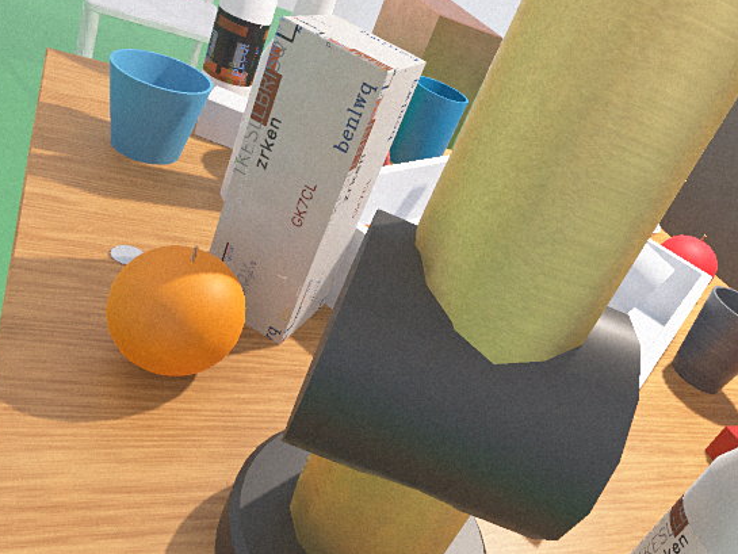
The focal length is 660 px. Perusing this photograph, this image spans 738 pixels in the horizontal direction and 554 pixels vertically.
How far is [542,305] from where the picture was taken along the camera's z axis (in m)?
0.227

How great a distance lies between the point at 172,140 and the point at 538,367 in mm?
480

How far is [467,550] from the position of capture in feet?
1.133

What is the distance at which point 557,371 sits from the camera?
239 millimetres

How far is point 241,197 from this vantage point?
0.446 m

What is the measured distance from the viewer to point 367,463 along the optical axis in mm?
254

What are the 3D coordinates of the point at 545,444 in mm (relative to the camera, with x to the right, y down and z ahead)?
(63, 60, 237)

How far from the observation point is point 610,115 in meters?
0.199

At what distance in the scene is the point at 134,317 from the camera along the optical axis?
14.75 inches

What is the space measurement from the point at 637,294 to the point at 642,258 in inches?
1.36

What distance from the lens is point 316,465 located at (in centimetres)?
30.6

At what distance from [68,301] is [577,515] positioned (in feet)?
1.125

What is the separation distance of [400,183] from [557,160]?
1.508ft

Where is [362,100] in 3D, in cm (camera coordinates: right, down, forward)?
(-0.4, -10.4, 39.0)

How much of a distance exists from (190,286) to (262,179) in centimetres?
9.4

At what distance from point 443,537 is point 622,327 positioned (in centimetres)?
12.0

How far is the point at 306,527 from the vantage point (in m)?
0.308

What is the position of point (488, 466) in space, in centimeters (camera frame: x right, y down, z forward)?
(4.3, 6.9, 24.1)
